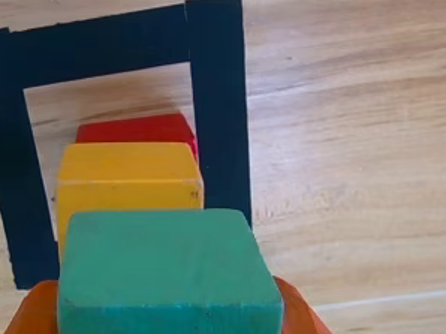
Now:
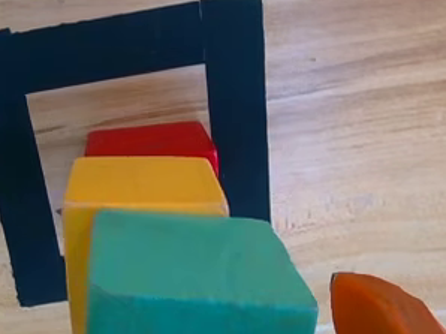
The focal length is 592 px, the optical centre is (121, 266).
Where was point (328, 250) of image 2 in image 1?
[305, 237]
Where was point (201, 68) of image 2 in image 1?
[186, 65]
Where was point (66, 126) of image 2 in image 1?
[61, 119]
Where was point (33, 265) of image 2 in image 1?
[29, 250]
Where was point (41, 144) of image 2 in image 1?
[37, 136]
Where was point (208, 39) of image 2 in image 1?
[193, 39]
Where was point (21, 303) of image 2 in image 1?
[17, 286]
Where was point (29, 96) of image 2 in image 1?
[26, 91]
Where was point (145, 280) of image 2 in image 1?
moved
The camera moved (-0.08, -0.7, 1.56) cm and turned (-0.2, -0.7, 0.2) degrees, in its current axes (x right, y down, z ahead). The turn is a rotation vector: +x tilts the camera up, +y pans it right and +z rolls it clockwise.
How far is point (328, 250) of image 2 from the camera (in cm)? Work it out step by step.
In image 1: (305, 237)
Lens distortion: small
Without the rotation = (305, 237) rotated by (0.2, 0.7, -0.2) degrees = (313, 234)
Shift in y = 234 - 250 = -16 px
Pixels from centre = 234 - 266 = -32 px
Depth = (focal length × move down - pixels from centre × move ahead) / shift = (592 × (-0.7) - (-32) × 1.56) / (-16) = (-414.4 - (-49.92)) / (-16) = -364.48 / (-16) = 22.8 cm
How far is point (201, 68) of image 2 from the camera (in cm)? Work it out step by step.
In image 1: (186, 65)
Lens distortion: small
Without the rotation = (186, 65) rotated by (0.2, 0.7, -0.2) degrees = (193, 62)
Shift in x = 193 - 201 = -8 px, too small to triangulate
Depth by eye ≈ 19.9 cm
